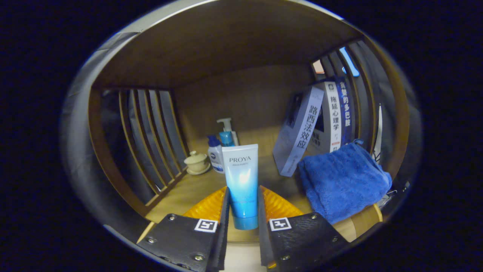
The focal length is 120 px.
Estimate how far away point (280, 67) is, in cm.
34.8
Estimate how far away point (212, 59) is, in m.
0.24
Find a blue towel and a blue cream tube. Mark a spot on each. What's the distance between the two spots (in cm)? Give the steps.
Blue towel: pixel (341, 181), depth ≈ 14.4 cm
Blue cream tube: pixel (242, 185), depth ≈ 12.7 cm
Offset across the image ≈ 16.0 cm
Depth offset = 14.4 − 12.7 = 1.7 cm
Total distance = √(offset across the image² + depth offset²) = √(16.0² + 1.7²) = 16.1 cm
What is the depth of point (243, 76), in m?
0.37
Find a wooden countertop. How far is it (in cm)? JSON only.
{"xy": [188, 193], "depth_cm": 28.5}
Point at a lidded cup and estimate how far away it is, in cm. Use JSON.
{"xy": [196, 162], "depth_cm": 36.1}
